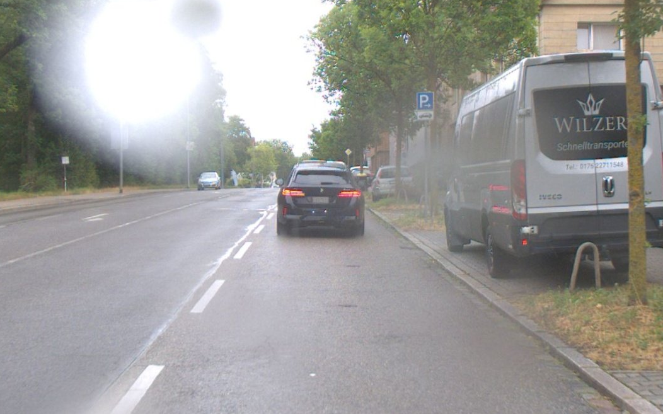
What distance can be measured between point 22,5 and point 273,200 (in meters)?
28.8

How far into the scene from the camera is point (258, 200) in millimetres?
20778

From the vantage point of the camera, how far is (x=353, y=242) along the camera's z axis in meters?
20.9

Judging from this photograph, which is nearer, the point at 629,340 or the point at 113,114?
the point at 629,340

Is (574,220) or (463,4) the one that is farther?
(463,4)

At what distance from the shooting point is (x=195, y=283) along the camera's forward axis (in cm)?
1294

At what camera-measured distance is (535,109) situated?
11.9 metres

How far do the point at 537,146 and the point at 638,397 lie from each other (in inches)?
215

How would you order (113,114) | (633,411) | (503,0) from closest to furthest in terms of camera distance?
(633,411)
(503,0)
(113,114)

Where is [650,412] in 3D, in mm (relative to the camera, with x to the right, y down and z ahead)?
(1998, 1223, 6439)

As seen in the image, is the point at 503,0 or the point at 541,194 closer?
the point at 541,194

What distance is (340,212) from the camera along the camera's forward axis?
20.8 m

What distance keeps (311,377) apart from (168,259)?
28.8 feet

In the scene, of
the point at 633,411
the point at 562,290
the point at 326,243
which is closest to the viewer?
the point at 633,411

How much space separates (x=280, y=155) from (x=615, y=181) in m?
10.00

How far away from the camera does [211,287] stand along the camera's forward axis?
12479 mm

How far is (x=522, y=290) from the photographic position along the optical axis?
12099 millimetres

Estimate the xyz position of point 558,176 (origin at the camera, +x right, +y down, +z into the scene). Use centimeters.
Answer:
(264, -34, 1183)

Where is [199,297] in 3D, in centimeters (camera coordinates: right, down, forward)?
(-150, 98, 1157)

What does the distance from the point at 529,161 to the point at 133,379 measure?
6109 millimetres

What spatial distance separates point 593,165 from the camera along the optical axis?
468 inches

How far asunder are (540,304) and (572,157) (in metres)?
2.14

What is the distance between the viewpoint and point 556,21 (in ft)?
118
